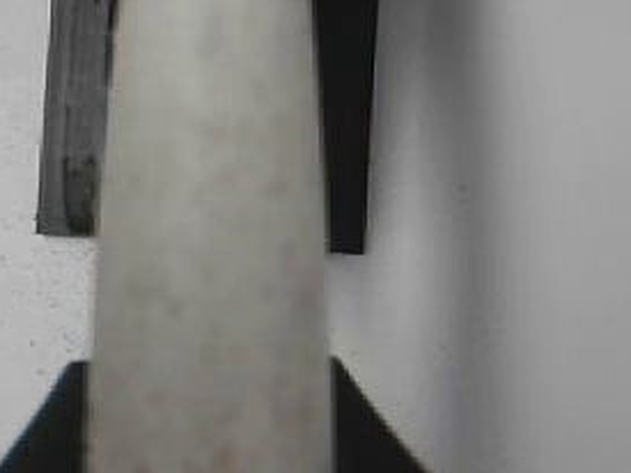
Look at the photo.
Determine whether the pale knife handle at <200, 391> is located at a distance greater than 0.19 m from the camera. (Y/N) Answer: N
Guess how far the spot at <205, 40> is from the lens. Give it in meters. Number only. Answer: 0.079
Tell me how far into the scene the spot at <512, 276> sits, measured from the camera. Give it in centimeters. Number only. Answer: 27.4
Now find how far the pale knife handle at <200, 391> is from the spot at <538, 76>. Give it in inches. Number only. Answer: 8.3
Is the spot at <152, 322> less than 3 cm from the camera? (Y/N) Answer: N
